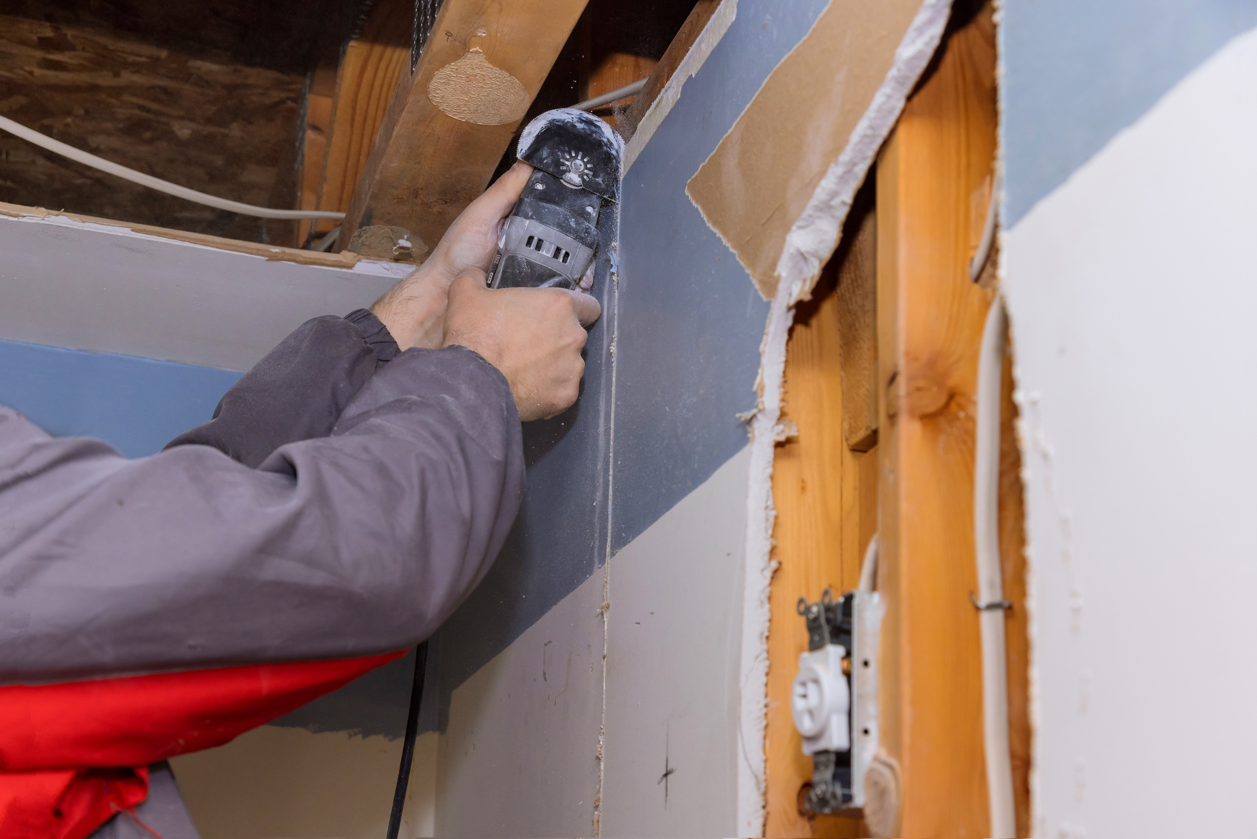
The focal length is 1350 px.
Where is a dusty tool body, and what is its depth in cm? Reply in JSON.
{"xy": [558, 202], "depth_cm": 107.3}
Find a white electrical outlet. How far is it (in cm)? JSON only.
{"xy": [822, 701], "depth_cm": 70.2}
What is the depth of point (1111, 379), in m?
0.59
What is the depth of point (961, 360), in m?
0.70
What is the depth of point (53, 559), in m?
0.75
